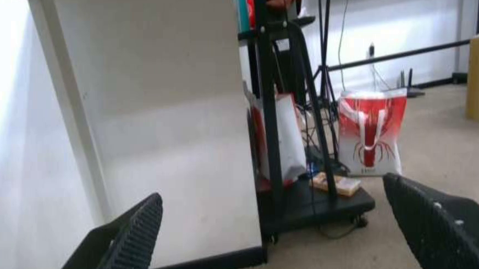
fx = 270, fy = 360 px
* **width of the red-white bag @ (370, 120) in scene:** 0.9 feet.
